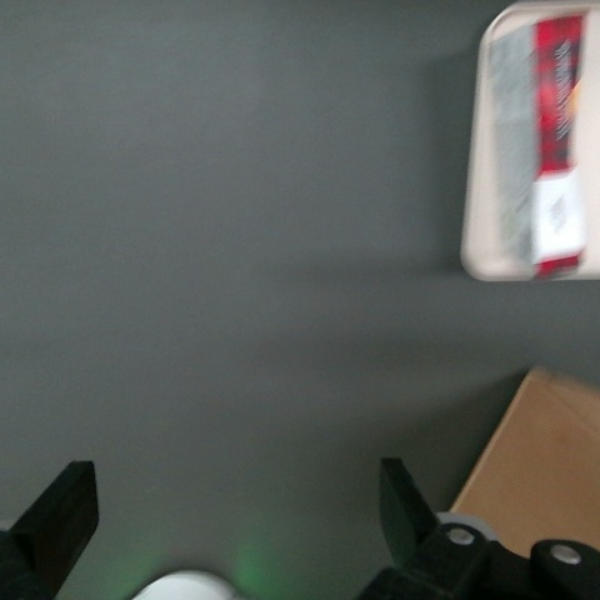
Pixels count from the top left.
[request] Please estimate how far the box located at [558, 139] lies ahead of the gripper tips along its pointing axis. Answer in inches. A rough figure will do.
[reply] ~11in
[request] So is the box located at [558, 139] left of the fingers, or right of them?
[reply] right
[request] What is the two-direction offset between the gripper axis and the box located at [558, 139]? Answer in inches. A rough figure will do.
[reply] right: 10in, up: 6in
